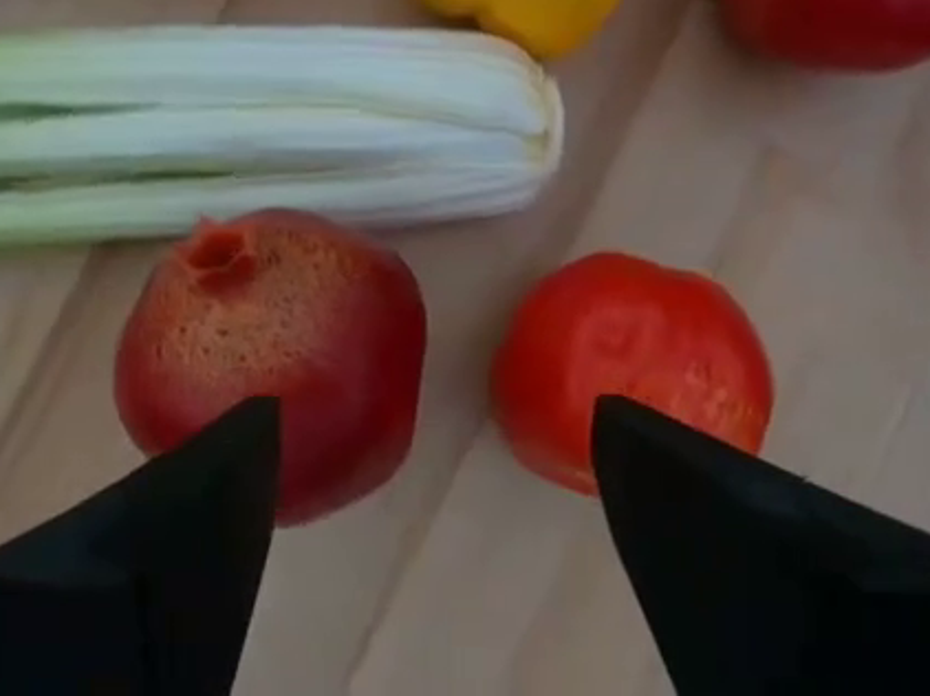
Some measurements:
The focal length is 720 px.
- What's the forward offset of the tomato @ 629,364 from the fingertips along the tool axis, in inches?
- Approx. 2.6 in
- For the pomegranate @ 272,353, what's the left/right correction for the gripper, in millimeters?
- Left: 34 mm
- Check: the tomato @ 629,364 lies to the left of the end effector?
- No
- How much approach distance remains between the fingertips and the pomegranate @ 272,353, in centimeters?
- Approx. 4.3 cm
